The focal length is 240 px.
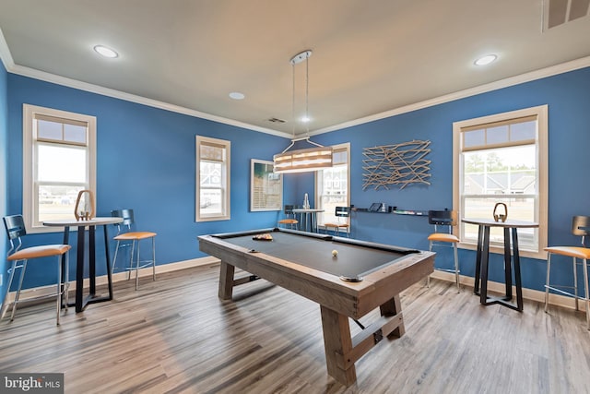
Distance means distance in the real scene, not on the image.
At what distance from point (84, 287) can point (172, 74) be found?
306cm

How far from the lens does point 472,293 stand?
3.13m

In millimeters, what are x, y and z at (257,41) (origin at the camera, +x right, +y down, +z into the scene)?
(-363, -1515, 2348)

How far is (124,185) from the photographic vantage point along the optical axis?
362 cm

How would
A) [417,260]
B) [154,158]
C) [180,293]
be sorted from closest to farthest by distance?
[417,260]
[180,293]
[154,158]

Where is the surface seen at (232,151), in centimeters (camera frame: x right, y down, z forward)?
(-127, -92, 491)

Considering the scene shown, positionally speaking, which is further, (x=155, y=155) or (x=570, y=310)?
(x=155, y=155)

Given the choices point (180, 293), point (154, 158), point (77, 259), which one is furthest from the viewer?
point (154, 158)

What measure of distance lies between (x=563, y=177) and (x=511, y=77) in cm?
137

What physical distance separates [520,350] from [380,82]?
312 centimetres

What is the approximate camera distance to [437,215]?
3.49 m

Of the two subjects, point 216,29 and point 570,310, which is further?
point 570,310

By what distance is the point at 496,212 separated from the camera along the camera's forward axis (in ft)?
10.9

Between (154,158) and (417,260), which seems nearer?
(417,260)

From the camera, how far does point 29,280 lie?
2.94 meters

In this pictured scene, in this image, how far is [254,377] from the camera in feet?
5.57

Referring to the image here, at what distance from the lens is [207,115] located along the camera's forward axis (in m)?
4.49

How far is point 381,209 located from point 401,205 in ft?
1.18

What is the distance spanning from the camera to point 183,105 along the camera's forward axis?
4.09 meters

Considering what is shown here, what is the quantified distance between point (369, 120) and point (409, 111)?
75cm

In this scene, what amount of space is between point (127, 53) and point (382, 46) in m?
2.65

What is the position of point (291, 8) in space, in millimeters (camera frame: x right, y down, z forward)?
(-26, -1507, 1935)

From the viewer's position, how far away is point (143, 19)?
207 centimetres
